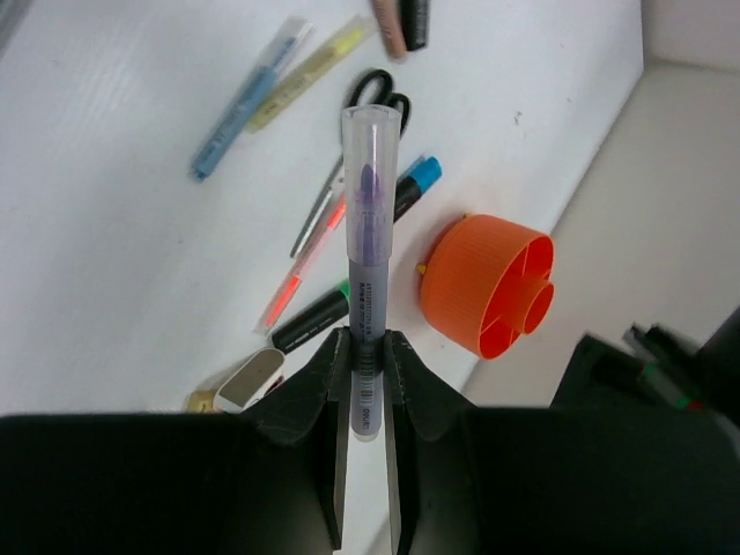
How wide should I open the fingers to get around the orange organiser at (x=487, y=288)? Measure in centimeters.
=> About 14.6 centimeters across.
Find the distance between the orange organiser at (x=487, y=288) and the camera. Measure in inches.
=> Its depth is about 17.0 inches.
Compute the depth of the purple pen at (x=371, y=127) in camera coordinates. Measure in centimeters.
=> 9.9 centimeters or so.
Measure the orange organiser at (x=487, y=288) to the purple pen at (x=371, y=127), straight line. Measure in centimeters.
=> About 35.6 centimeters.
